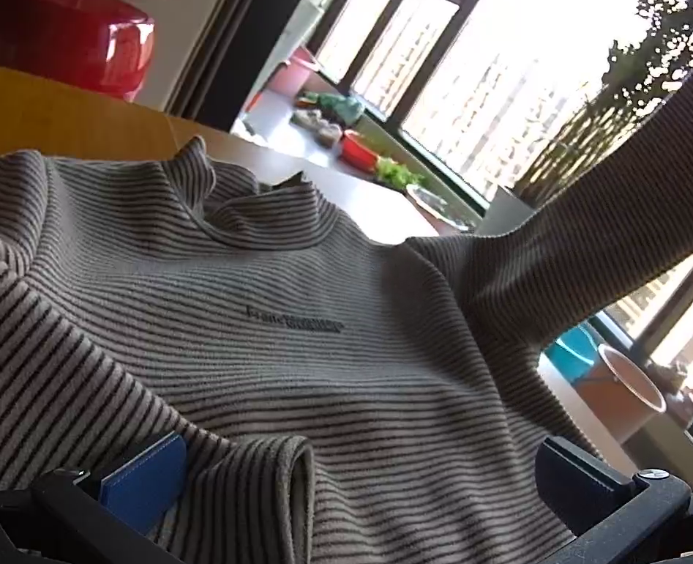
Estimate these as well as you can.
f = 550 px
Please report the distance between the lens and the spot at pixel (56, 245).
17.3 centimetres.
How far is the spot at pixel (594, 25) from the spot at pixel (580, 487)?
269.6 centimetres.
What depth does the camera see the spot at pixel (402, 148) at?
295.2 centimetres.
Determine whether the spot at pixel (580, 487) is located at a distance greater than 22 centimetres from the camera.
No.
